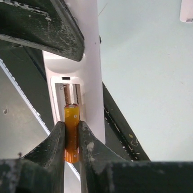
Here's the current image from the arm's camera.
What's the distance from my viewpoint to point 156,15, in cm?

31.0 cm.

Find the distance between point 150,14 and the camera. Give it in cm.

31.1 cm.

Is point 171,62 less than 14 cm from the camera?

No.

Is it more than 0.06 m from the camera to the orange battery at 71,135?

Yes.

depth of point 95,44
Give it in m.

0.137 m.

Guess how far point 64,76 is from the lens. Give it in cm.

14.2 cm.

